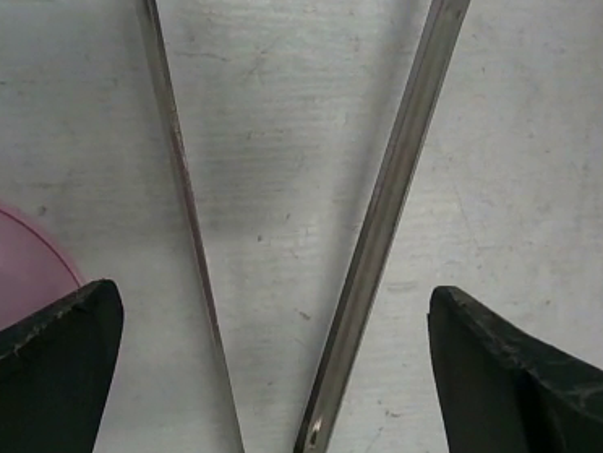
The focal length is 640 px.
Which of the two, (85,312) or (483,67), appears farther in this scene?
(483,67)

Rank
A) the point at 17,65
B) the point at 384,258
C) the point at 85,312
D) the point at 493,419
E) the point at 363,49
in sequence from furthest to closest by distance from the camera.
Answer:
the point at 384,258, the point at 363,49, the point at 17,65, the point at 85,312, the point at 493,419

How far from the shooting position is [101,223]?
20.2 centimetres

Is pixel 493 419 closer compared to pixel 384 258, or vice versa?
pixel 493 419

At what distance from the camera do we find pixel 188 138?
0.201 meters

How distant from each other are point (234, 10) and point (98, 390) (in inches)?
4.61

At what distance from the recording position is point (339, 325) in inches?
9.13

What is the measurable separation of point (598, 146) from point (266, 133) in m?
0.124

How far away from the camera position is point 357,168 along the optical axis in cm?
21.6

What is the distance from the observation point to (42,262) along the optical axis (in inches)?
7.37

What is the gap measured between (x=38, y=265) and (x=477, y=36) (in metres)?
0.157

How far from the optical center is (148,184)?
0.202m

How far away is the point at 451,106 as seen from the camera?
0.711ft

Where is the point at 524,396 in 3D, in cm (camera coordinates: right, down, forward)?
(3.0, 2.3, 8.7)

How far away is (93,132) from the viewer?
19.4cm

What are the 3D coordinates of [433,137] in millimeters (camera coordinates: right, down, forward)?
(45, -31, 218)

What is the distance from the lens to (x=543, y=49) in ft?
0.714

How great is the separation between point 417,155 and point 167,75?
3.43 inches

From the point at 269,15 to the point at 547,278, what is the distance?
0.144m

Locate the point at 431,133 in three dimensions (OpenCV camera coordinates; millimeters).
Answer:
(45, -32, 218)

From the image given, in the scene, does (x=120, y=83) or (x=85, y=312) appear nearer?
(x=85, y=312)

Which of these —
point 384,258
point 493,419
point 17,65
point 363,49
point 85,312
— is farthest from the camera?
point 384,258

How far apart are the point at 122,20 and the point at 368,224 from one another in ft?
0.340
